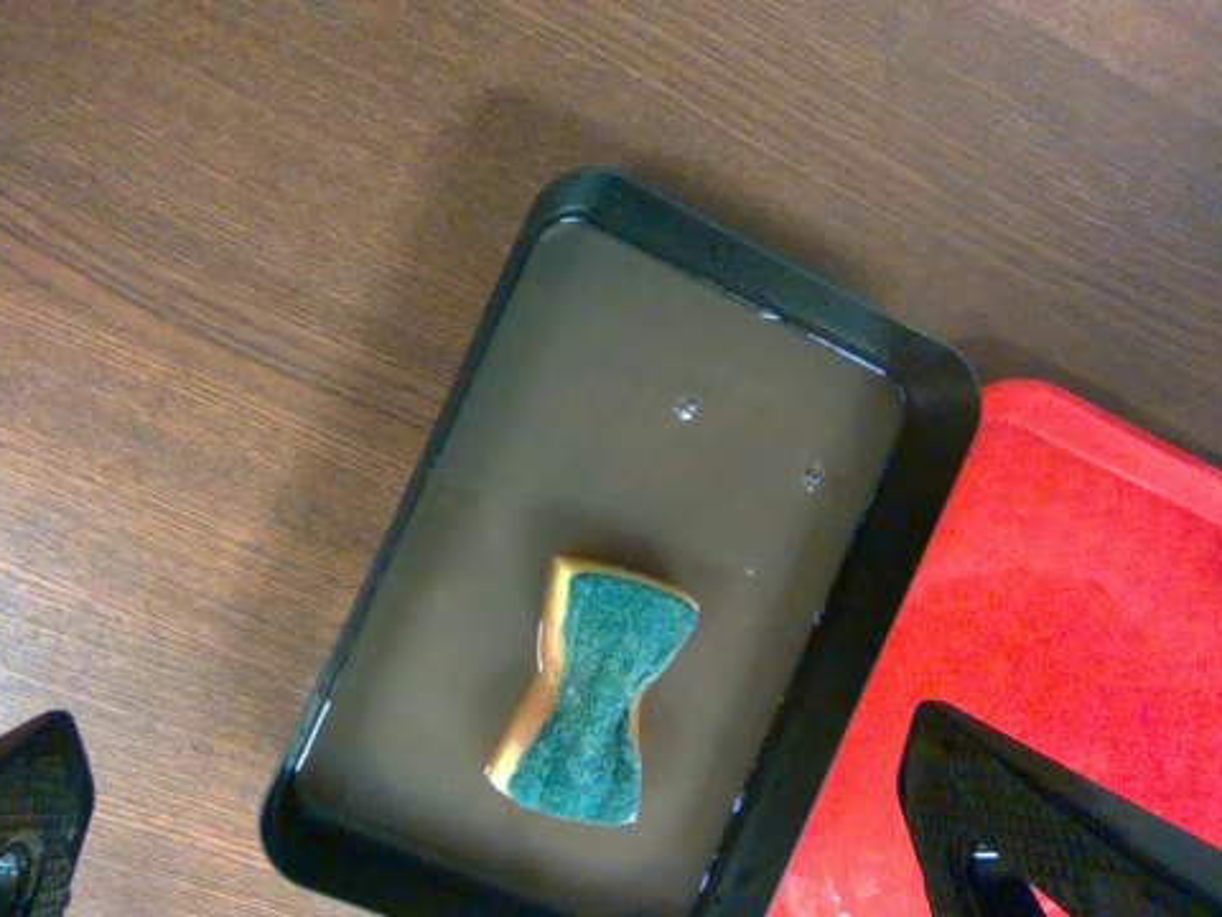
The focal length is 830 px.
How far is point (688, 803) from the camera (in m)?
0.336
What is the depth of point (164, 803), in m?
0.310
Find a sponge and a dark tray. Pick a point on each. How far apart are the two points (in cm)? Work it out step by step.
Sponge: at (619, 615), depth: about 30.4 cm
Dark tray: at (360, 867), depth: about 30.6 cm
Offset across the image: about 13.5 cm
Depth offset = 30.6 - 30.4 = 0.2 cm
Total distance = sqrt(offset across the image^2 + depth offset^2) = sqrt(13.5^2 + 0.2^2) = 13.5 cm
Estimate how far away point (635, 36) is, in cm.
33.2
